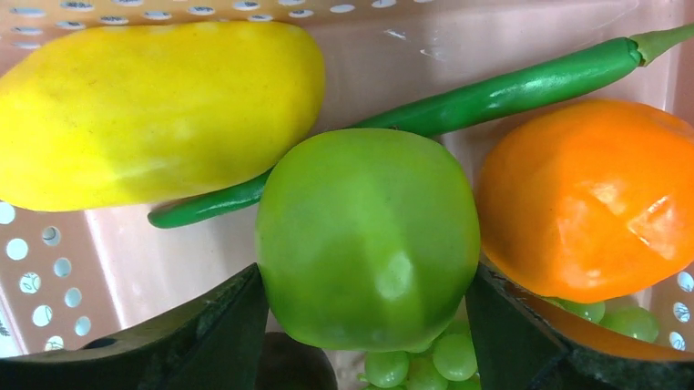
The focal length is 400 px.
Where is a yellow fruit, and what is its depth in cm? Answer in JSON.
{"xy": [142, 114], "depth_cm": 11.8}
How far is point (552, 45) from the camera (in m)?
0.163
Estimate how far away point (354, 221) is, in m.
0.110
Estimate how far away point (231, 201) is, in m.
0.168
